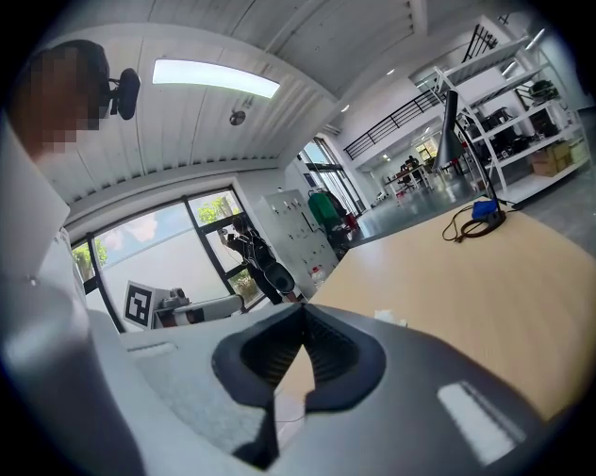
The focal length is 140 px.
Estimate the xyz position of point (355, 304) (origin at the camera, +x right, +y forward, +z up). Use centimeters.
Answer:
(20.8, 47.8, -24.8)

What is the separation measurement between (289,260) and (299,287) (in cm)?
51.5

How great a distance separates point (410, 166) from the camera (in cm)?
320.4

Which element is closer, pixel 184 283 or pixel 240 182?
pixel 184 283

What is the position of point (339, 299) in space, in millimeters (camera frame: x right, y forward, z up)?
(176, 566, -261)

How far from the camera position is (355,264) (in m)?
0.795

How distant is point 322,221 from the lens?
10.668 ft

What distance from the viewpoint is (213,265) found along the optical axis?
200.7 centimetres

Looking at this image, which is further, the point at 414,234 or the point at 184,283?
the point at 184,283

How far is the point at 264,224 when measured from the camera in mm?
2294

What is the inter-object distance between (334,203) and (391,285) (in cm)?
307.5

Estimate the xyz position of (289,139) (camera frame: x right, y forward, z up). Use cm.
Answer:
(-20.0, 258.9, 200.6)

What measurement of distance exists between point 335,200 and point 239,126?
2534 millimetres

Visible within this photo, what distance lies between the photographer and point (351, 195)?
17.133 feet

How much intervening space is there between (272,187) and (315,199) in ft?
3.313

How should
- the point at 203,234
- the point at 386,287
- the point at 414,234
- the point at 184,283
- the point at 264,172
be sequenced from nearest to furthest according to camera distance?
the point at 386,287 < the point at 414,234 < the point at 184,283 < the point at 203,234 < the point at 264,172

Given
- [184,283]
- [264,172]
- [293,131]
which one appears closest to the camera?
[184,283]

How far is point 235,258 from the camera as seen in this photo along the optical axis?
2.267 meters

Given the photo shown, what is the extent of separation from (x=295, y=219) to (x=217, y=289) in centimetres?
164.7

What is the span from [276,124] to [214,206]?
1759 mm

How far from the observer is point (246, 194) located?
2.416 m

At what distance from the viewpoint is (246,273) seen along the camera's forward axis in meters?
2.307

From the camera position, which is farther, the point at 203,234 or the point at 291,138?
the point at 291,138
